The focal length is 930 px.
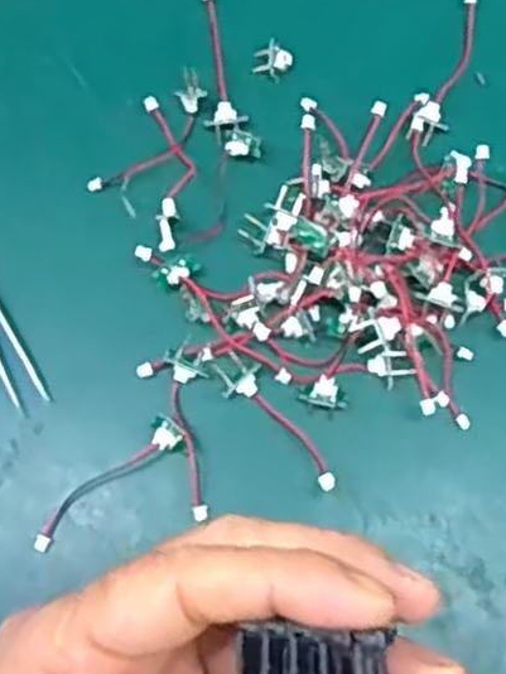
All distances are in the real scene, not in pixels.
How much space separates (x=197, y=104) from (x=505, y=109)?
0.119 metres

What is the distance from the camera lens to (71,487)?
31.8 centimetres

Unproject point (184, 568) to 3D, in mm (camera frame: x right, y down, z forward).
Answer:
(-15, 51, 207)

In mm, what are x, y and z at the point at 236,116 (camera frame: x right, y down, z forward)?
(-6, -84, 351)

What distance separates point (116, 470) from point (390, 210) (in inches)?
5.18

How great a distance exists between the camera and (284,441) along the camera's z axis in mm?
322

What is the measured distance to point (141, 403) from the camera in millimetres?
325

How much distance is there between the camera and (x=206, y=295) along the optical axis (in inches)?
12.94

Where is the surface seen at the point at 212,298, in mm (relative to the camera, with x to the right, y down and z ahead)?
(-14, -14, 330)

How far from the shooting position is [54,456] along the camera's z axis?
1.067 ft

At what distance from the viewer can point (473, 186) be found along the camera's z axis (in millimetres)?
325

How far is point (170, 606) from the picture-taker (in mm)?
206

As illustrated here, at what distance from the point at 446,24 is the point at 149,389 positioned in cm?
18.5

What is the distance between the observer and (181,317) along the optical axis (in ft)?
1.079

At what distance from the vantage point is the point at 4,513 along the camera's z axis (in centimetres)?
32.1

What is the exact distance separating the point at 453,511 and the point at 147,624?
13.9 cm
